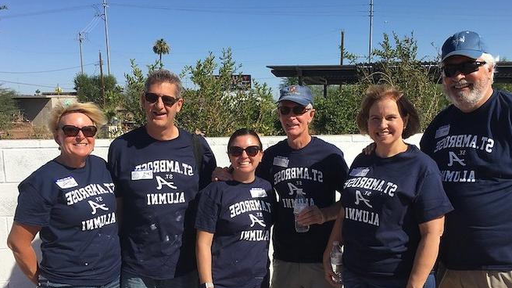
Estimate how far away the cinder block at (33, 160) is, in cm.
306.4
